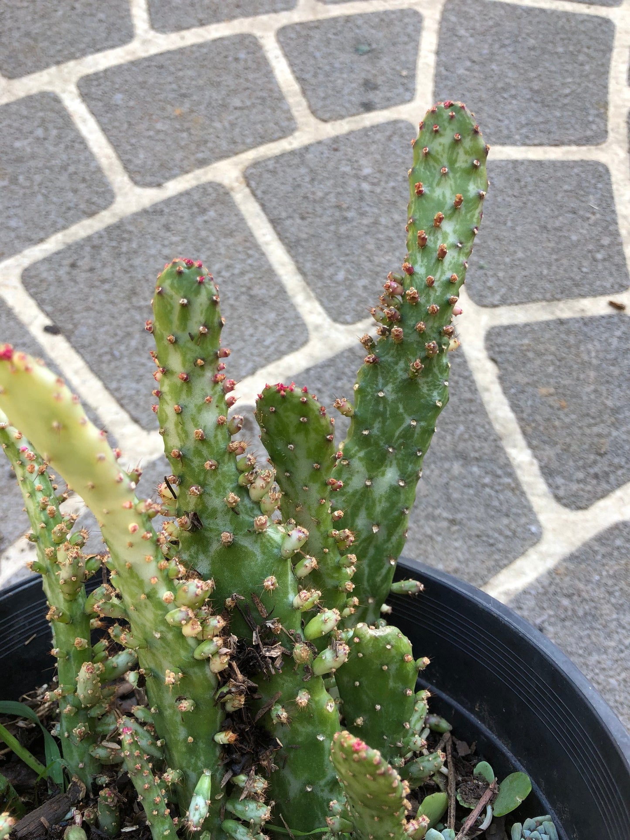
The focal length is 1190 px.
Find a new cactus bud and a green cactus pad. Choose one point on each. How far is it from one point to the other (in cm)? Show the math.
New cactus bud: at (200, 802), depth: about 39.1 cm
Green cactus pad: at (412, 350), depth: about 45.6 cm
Difference across the image: about 17.0 cm
Depth difference = 45.6 - 39.1 = 6.5 cm
Straight-line distance = sqrt(difference across the image^2 + depth difference^2) = sqrt(17.0^2 + 6.5^2) = 18.2 cm
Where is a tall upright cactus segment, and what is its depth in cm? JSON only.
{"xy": [240, 528], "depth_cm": 40.4}
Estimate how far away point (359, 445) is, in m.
0.469
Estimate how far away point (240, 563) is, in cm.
40.6
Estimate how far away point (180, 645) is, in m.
0.389
